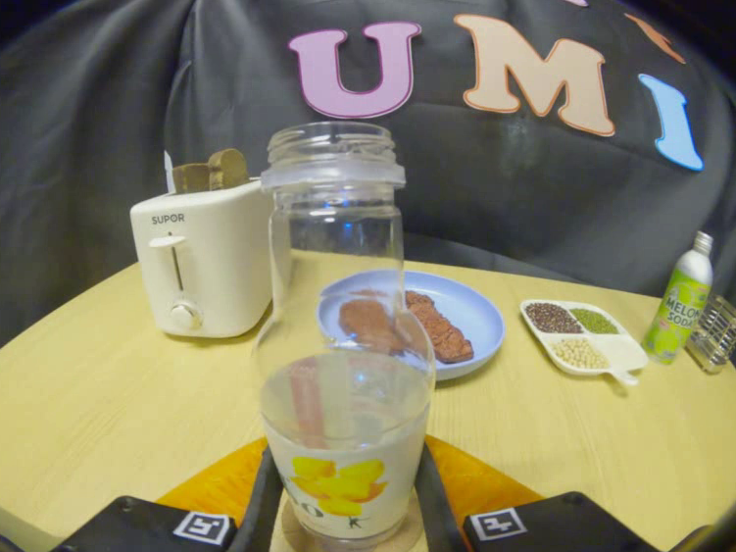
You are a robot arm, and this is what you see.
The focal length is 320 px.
point (266, 137) depth from viewpoint:
712 millimetres
viewer distance to point (483, 117):
562 millimetres
direct distance point (483, 117)–point (361, 165):
640 millimetres
closer: point (192, 343) or point (358, 284):
point (358, 284)
viewer distance to point (321, 381):
84 millimetres
true distance point (192, 343) to point (358, 284):
306 millimetres
range to point (244, 496):
77 millimetres
